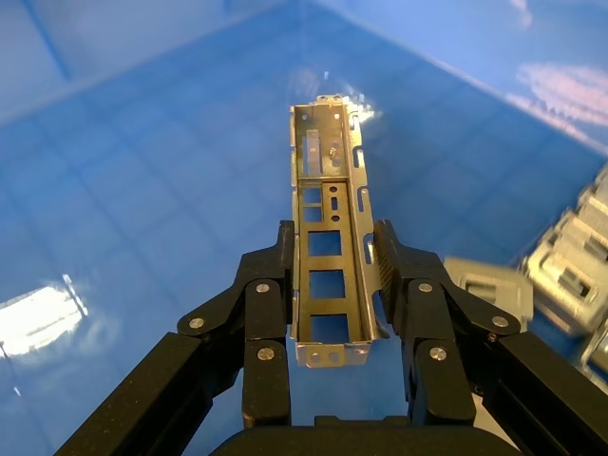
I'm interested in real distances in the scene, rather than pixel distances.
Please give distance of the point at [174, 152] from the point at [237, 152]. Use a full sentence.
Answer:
Measured point to point, the point at [174, 152] and the point at [237, 152] are 3.6 cm apart.
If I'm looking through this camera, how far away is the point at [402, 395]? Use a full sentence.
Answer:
Seen from the camera, the point at [402, 395] lies at a depth of 15.1 cm.
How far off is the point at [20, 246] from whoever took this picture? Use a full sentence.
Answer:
The point at [20, 246] is at a depth of 19.7 cm.
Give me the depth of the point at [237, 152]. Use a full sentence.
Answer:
The scene depth at the point at [237, 152] is 23.1 cm.
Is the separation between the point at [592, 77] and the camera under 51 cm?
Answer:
yes
